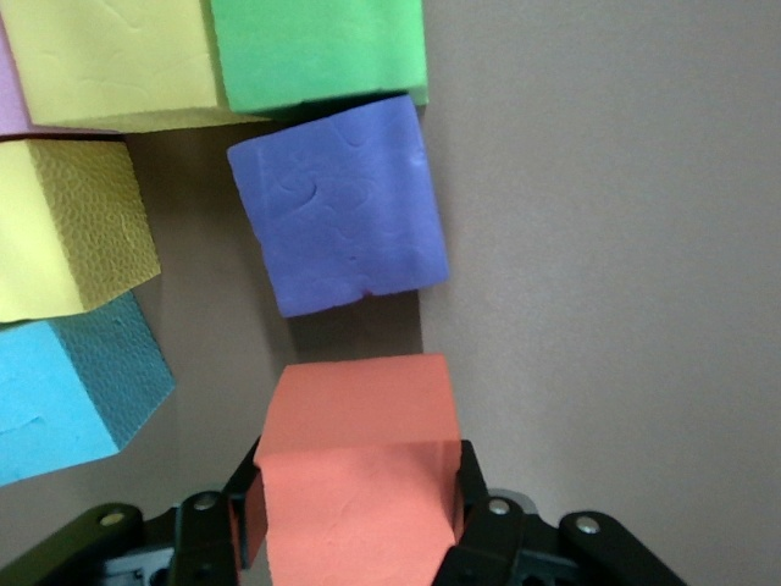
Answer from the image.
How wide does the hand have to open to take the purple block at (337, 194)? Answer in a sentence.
The real-world width of the purple block at (337, 194) is close to 5.8 cm.

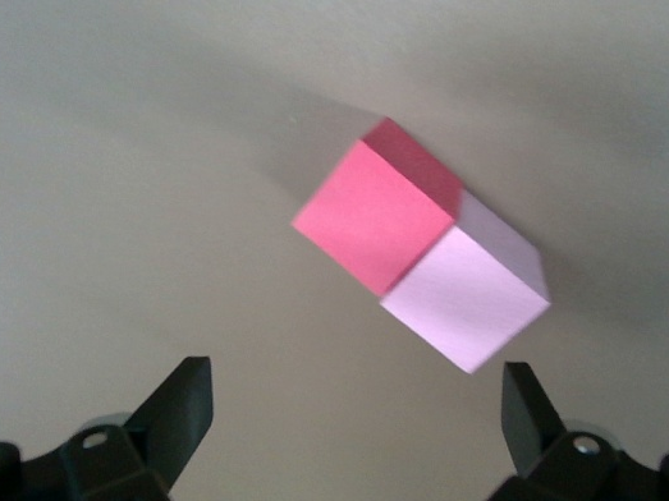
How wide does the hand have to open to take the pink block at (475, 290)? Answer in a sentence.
The real-world width of the pink block at (475, 290) is close to 6.1 cm.

